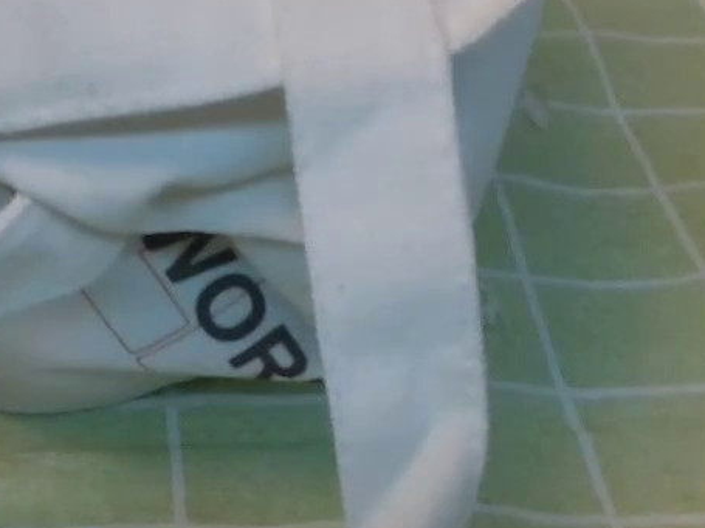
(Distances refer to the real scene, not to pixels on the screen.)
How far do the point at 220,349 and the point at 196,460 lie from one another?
0.121ft

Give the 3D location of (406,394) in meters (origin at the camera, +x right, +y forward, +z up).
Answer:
(0.008, 0.211, -0.019)

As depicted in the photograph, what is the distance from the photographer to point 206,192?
0.751ft

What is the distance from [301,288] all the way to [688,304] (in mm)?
144

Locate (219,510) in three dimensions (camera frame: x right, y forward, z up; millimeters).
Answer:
(-27, 286, -51)

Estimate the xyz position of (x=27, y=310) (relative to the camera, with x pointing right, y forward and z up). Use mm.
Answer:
(-62, 262, -9)

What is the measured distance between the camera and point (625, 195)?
15.30 inches

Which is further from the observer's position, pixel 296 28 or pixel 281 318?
pixel 281 318

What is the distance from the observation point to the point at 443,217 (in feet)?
0.671

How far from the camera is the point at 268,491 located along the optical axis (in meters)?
0.292

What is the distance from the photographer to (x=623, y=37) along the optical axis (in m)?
0.451

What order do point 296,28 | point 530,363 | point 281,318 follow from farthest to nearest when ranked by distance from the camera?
1. point 530,363
2. point 281,318
3. point 296,28

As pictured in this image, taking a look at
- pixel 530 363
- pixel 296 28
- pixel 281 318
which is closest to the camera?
pixel 296 28

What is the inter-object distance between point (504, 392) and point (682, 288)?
0.209 ft

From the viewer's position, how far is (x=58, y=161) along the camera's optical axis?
0.218m

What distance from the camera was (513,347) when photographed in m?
0.337

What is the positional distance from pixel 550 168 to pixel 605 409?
9.1 cm

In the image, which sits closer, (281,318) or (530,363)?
(281,318)

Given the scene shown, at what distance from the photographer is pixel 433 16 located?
20.4 centimetres

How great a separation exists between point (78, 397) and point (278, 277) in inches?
2.81

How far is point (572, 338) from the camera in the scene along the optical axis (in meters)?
0.342

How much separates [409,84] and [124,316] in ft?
0.284
